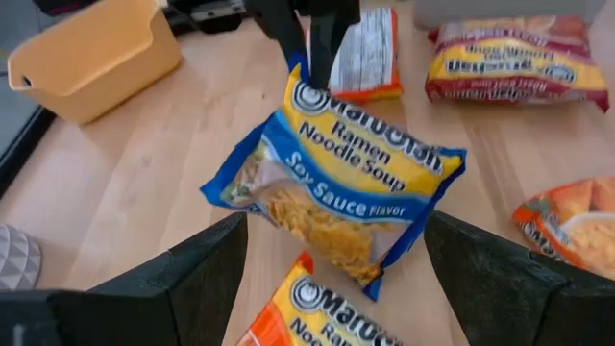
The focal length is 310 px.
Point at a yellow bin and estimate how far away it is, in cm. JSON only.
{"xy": [99, 56], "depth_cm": 47.2}
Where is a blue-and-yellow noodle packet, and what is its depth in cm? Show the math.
Location: (328, 171)
Endpoints: (298, 237), (371, 115)
Apparent span = √((371 − 298)² + (237 − 115)²) = 142 px
Actual span ≈ 8.3 cm
Depth = focal length × actual span / apparent span = 310 × 8.3 / 142 = 18.1 cm
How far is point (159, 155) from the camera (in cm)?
35.2
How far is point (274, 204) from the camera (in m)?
0.184
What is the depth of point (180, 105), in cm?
39.6
